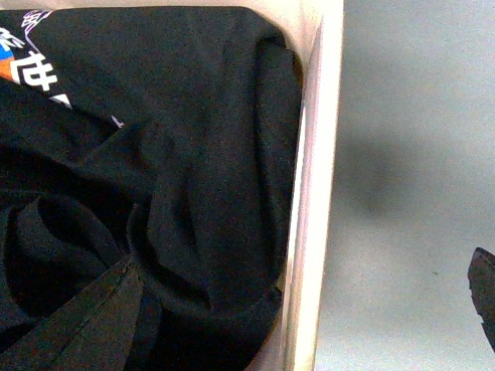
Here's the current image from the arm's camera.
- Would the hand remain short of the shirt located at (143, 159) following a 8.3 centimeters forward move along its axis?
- Yes.
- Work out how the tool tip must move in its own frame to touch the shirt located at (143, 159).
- Left: 8 centimeters, then down: 5 centimeters, then forward: 14 centimeters.
